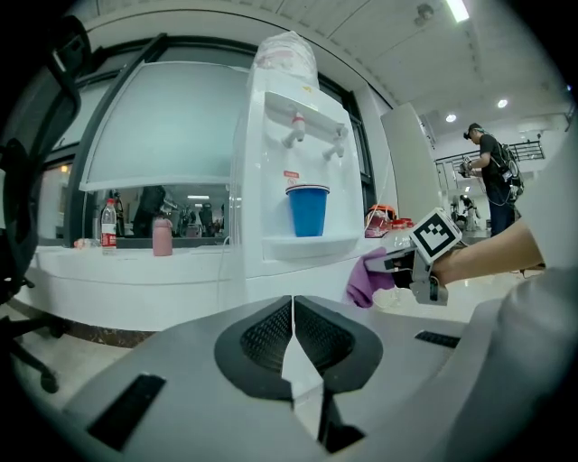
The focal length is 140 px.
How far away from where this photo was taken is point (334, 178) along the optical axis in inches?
12.28

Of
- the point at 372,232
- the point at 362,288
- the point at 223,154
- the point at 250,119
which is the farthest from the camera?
the point at 372,232

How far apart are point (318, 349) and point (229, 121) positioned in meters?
1.19

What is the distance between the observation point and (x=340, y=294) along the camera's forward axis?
273 mm

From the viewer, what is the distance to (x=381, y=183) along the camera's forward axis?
129.4 cm

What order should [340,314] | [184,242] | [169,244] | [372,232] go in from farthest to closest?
[372,232] > [184,242] > [169,244] > [340,314]

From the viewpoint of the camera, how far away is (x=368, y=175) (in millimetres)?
1381

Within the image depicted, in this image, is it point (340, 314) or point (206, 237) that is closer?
point (340, 314)

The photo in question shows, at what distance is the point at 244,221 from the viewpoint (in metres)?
0.18

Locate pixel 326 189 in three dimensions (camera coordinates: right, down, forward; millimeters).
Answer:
(55, -62, 198)

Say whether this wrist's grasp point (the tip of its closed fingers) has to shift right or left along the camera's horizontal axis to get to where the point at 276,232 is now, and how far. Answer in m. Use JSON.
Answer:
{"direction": "left", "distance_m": 0.031}

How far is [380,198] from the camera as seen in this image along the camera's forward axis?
1.31 m

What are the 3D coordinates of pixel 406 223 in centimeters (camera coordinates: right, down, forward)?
(78.1, -4.9, 74.8)

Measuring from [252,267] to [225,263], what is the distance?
0.33 m

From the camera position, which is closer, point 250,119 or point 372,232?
point 250,119

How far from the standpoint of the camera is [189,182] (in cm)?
67.2

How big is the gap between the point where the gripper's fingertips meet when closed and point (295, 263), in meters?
0.11

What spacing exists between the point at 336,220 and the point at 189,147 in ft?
3.15

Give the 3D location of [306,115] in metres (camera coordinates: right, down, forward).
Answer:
(0.038, -0.264, 0.257)

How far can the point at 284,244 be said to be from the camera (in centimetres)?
19.3

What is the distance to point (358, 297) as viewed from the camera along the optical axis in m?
0.27

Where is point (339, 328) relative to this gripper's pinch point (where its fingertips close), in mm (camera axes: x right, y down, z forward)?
(17, -3, -51)

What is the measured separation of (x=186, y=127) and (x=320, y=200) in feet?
3.45

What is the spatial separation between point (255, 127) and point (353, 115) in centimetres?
190.1

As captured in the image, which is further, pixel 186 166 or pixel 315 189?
pixel 186 166

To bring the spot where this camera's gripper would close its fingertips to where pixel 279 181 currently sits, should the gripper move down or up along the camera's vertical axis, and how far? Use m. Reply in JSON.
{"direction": "up", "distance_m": 0.143}

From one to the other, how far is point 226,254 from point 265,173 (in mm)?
352
